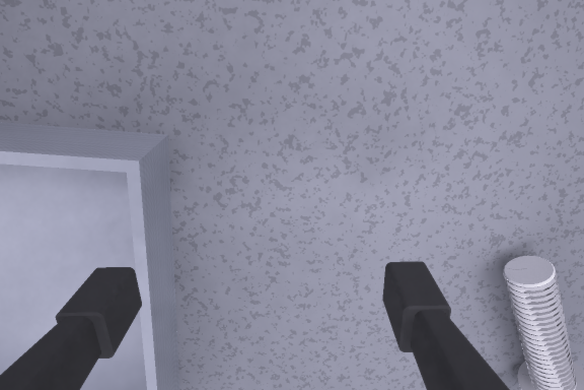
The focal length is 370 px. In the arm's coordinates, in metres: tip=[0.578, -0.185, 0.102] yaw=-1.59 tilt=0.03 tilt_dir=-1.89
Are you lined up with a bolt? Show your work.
Bolt: at (545, 344)
Going straight down, the gripper lands at: (268, 193)
Offset right in the picture: about 0.120 m
Offset up in the picture: about -0.068 m
Picture right, in the arm's axes = (cos(yaw), sin(yaw)) = (cos(-1.59), sin(-1.59)) = (-0.019, -1.000)
Picture up, in the arm's axes = (-sin(yaw), cos(yaw)) = (1.000, -0.019)
Move = offset right * picture right + offset up * picture up = 0.120 * (-0.019, -1.000) + (-0.068) * (1.000, -0.019) = (-0.070, -0.119) m
New position = tip + move = (0.578, -0.185) + (-0.070, -0.119) = (0.508, -0.304) m
Length of the move = sqrt((-0.070)^2 + (-0.119)^2) = 0.138 m
Lined up (within 0.02 m)? 0.138 >= 0.02, so no
